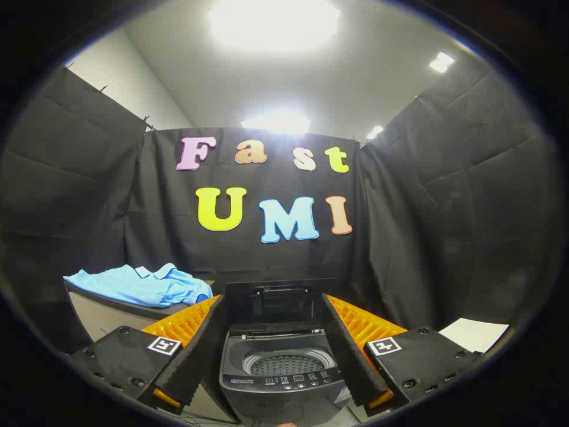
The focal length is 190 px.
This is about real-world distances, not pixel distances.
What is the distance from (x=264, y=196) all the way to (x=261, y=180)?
12.8 centimetres

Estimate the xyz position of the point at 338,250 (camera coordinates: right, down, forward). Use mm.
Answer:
(351, 271, 1199)

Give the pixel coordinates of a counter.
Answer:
(95,311)

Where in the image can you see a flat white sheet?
(475,333)

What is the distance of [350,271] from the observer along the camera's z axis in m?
1.184

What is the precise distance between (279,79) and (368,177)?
1.884 m

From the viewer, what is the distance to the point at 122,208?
86.4cm

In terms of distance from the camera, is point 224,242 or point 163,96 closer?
point 224,242

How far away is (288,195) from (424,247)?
2.902 ft

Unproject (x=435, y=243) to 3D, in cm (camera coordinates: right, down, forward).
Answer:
(73.5, 15.5, 72.4)

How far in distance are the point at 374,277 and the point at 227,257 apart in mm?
876

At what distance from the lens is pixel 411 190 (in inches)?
36.62

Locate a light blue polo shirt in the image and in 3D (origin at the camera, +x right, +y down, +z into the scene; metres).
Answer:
[143, 286], at (-0.345, 0.201, 0.348)

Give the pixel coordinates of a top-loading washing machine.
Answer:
[281, 379]

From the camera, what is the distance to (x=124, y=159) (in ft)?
2.871

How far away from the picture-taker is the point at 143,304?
263mm

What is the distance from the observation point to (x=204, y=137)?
1.282 meters

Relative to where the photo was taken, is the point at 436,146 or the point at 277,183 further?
the point at 277,183

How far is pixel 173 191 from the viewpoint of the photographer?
43.13 inches

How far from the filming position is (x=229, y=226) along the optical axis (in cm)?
113.5
